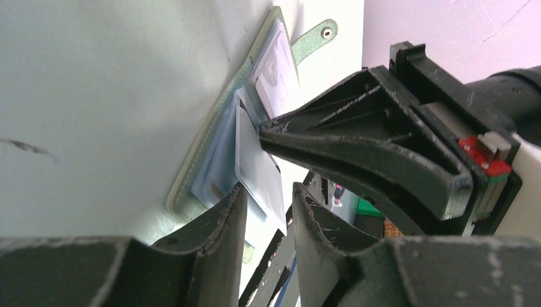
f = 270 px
Q: How far away from the viewer does the surface at (304, 23) sit? Measure in m.
A: 0.261 m.
Q: How far away from the viewer does the surface at (196, 106) sit? Measure in m.
A: 0.138 m.
Q: How far away from the viewer does the surface at (204, 193) sit? Measure in m.
A: 0.142 m.
Q: How far away from the viewer does the surface at (276, 170) sit? Measure in m.
A: 0.217 m.
